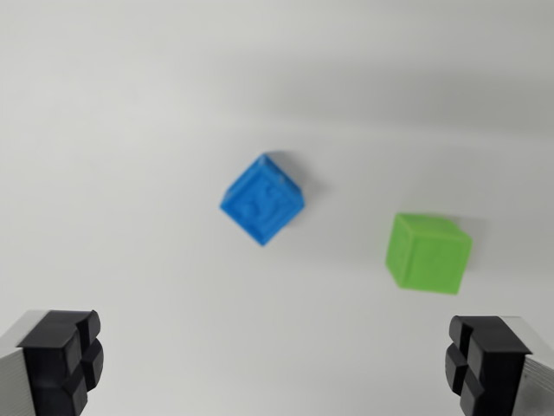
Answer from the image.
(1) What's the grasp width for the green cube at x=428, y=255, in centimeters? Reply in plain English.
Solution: To fit around the green cube at x=428, y=255, the fingers should spread 7.1 centimeters.
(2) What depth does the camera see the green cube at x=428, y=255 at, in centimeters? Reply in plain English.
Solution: The green cube at x=428, y=255 is at a depth of 39.2 centimeters.
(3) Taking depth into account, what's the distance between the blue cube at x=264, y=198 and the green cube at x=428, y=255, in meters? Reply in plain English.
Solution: The real-world distance between the blue cube at x=264, y=198 and the green cube at x=428, y=255 is approximately 0.154 meters.
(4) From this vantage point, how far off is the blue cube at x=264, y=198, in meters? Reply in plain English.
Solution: Along the camera's viewing axis, the blue cube at x=264, y=198 is 0.380 meters out.
